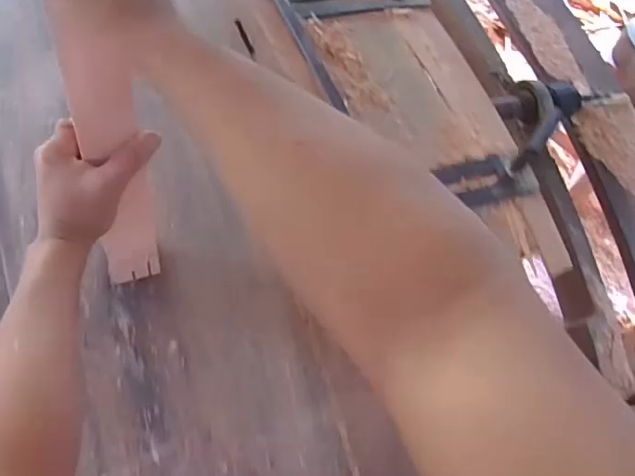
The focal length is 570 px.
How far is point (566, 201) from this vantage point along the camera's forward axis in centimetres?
96.2

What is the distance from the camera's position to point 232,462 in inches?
21.45

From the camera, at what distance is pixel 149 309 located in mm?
593

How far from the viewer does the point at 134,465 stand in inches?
20.47

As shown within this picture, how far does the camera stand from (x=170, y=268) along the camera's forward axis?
612 millimetres

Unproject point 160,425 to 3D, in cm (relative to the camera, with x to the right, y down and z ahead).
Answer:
(-15.6, 19.2, 54.3)

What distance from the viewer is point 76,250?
1.439 ft

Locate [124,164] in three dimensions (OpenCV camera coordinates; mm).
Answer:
(-156, -63, 451)

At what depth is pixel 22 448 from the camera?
31.9 centimetres

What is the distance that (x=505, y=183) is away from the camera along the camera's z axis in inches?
29.53

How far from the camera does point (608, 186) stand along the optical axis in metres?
0.997
